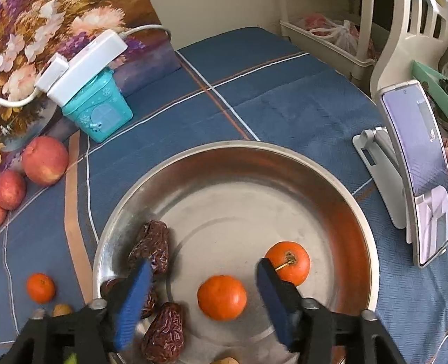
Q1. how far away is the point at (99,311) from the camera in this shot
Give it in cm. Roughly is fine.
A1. 6 centimetres

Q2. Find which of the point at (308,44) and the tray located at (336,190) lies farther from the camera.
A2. The point at (308,44)

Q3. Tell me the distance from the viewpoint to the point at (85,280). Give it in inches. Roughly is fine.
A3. 7 inches

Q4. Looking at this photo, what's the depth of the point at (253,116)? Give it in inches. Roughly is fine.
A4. 9 inches

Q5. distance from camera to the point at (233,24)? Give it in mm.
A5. 361 millimetres

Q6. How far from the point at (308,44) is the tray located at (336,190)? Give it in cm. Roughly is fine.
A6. 35 centimetres

